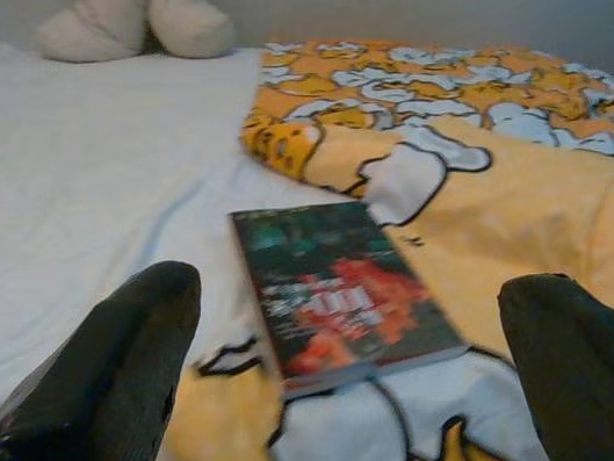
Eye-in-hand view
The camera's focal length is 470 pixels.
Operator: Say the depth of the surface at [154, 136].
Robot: 71.4 cm
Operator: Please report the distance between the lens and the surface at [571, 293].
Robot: 8.7 cm
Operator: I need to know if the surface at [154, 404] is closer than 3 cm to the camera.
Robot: Nope
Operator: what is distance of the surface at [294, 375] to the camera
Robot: 29.8 cm
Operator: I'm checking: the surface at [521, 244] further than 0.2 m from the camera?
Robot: Yep
